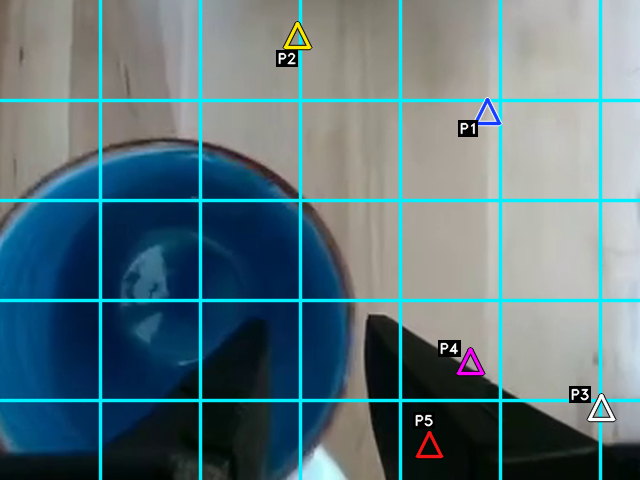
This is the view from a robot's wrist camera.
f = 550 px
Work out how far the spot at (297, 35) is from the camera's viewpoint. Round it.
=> 24 cm
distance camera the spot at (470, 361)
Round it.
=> 25 cm
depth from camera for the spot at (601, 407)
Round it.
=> 26 cm
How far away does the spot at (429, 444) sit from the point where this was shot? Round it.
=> 7 cm
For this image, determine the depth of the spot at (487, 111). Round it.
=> 25 cm
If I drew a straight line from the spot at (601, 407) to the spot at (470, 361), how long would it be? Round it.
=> 7 cm
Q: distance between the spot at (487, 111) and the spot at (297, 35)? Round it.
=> 9 cm
